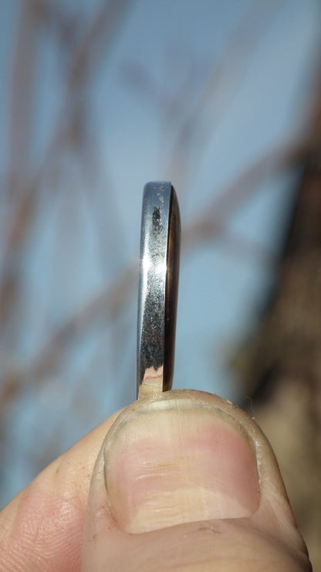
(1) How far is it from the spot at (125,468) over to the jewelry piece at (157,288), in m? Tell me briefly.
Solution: About 0.017 m apart.
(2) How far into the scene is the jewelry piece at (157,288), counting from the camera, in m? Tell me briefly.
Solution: Depth: 0.076 m.
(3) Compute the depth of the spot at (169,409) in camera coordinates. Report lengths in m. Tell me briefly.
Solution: It's roughly 0.074 m from the lens.
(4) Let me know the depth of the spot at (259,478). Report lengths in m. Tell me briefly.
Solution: 0.073 m from the camera.
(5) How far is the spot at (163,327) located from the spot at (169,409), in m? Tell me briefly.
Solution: 0.008 m or so.
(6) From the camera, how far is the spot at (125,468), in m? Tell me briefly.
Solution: It's about 0.073 m away.
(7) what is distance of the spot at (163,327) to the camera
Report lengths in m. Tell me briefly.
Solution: Maybe 0.077 m.
